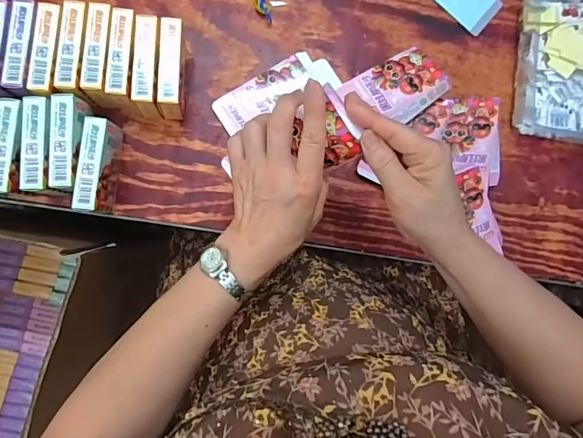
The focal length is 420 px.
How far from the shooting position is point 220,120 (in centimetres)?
48.3

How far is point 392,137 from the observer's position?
32.7 centimetres

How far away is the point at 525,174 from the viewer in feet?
1.732

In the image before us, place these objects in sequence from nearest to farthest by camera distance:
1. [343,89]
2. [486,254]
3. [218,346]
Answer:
[486,254] → [218,346] → [343,89]

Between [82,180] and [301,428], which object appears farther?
[82,180]

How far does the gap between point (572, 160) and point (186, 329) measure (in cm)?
50.6

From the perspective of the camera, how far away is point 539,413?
0.253 m

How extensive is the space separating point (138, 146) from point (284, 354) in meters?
0.279

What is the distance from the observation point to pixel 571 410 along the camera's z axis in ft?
1.128

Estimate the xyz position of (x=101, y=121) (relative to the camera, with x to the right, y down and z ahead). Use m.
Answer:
(-0.190, -0.099, 0.410)

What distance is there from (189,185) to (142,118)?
0.316 feet

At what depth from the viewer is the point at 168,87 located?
42.1 centimetres

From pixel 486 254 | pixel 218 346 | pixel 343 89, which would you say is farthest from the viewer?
pixel 343 89

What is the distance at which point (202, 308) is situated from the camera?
345mm

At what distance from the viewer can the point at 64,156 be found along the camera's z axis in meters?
0.406

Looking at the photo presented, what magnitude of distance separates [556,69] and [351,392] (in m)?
0.484

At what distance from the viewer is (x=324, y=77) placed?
0.498 meters

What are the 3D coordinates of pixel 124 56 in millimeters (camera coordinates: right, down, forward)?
(-172, -167, 416)

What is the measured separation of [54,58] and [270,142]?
0.253 metres

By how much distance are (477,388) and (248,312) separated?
0.803 feet

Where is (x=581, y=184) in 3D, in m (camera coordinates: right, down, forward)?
(0.370, -0.046, 0.536)

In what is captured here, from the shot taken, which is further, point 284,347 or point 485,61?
point 485,61
